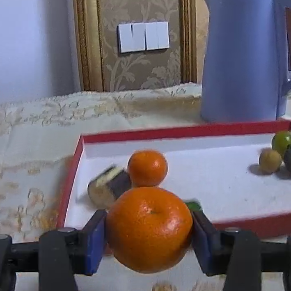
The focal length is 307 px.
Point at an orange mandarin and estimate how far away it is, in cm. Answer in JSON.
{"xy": [149, 229], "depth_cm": 12.7}
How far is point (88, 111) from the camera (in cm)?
58.3
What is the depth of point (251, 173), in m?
0.362
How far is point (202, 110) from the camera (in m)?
0.537
